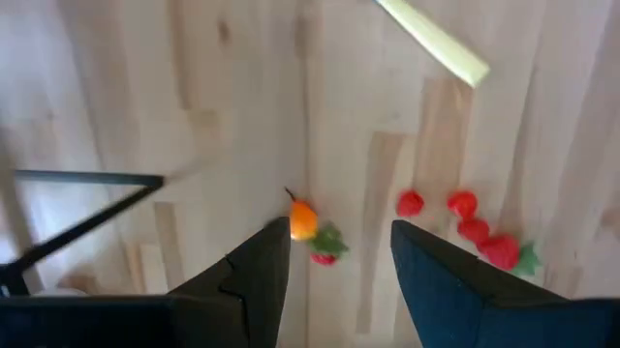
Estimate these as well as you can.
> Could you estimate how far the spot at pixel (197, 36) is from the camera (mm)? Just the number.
269
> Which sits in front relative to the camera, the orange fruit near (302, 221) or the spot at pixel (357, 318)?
orange fruit near (302, 221)
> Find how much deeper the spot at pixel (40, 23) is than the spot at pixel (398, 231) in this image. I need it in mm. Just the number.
179
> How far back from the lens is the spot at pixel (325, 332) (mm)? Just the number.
365
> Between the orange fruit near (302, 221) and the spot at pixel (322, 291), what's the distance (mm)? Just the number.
100
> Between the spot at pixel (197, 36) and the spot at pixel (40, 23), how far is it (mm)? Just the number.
144
